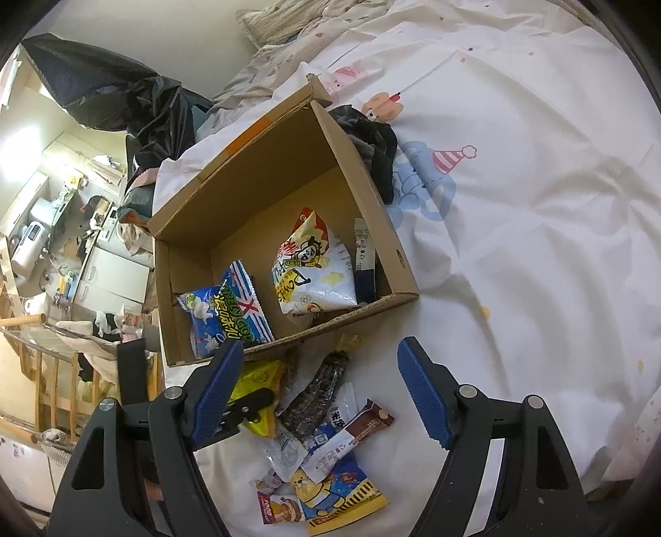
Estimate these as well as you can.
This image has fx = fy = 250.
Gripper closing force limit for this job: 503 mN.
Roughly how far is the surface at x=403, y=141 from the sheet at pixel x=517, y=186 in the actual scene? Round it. 6 in.
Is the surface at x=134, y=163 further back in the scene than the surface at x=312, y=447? Yes.
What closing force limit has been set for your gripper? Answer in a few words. 503 mN
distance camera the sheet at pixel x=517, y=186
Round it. 7 in.
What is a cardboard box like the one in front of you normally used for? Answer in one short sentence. It is used for storing or carrying things.
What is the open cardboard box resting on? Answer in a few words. A white printed sheet
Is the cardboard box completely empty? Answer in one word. No
